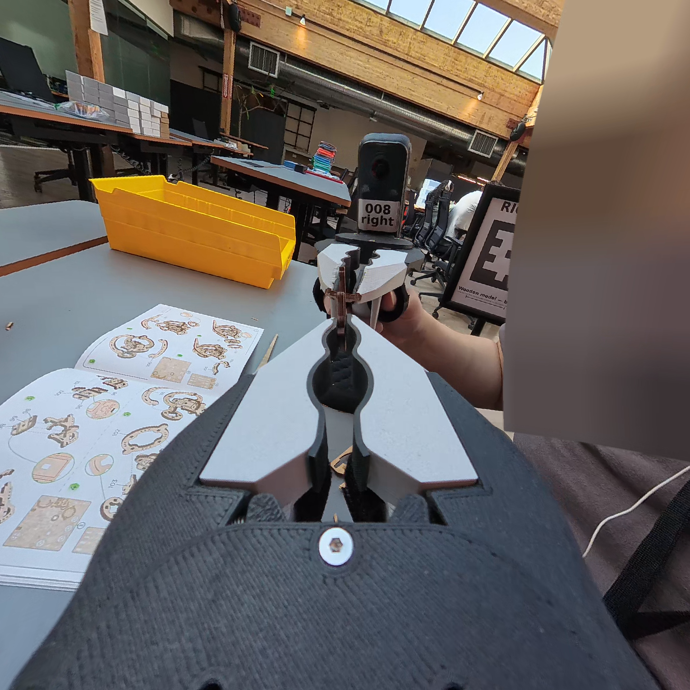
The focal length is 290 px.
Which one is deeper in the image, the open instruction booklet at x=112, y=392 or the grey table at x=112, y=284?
the grey table
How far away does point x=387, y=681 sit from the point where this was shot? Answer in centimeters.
3.7 centimetres
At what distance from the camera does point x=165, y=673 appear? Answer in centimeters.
3.8 centimetres
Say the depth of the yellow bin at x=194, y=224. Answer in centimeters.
45.4 centimetres
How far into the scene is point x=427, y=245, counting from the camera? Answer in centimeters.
386.2 centimetres
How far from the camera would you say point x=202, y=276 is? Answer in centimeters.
49.8 centimetres
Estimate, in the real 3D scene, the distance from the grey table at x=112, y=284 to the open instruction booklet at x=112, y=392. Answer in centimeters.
23.8 centimetres
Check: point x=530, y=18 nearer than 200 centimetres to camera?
no
